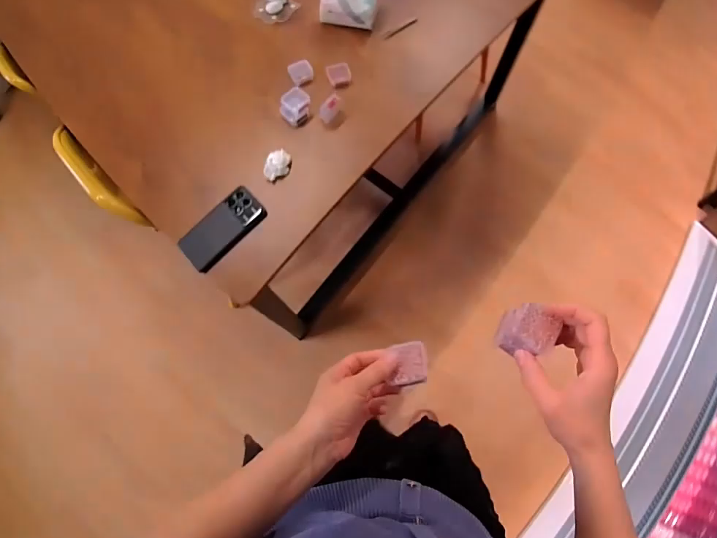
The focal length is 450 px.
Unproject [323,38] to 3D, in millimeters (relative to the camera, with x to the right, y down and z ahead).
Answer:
(-83, -483, 859)

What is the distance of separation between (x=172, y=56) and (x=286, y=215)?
46.6 cm

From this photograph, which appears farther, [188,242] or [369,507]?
[188,242]

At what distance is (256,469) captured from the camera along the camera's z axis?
38.1 centimetres

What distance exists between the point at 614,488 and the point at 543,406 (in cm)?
11.3

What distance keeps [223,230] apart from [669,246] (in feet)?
5.304

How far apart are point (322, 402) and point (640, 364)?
54.59 inches

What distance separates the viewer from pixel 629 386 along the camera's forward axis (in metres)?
1.306

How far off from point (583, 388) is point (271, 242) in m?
0.562

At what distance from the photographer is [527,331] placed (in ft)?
1.250

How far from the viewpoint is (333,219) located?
157.0cm

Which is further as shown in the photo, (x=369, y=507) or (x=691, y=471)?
(x=691, y=471)

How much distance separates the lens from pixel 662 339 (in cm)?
134.5

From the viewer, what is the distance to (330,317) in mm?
1398

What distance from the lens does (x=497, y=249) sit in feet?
4.859

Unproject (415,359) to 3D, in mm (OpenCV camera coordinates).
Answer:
(58, 94, 457)

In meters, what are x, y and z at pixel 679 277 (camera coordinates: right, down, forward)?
(1.217, 0.047, 1.398)

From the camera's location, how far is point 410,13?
0.888 meters

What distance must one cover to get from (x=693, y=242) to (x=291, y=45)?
1.577 m

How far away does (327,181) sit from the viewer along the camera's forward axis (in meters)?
0.788
